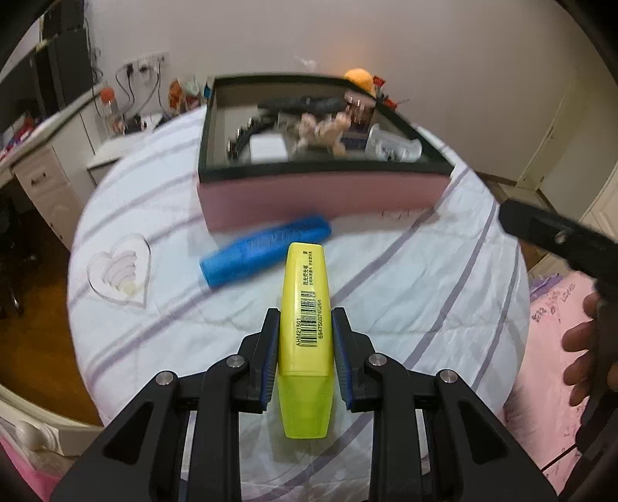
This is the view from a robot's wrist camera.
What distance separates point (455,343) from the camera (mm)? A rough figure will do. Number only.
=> 146
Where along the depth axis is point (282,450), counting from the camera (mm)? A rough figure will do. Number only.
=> 100
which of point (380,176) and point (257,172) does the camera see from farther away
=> point (380,176)
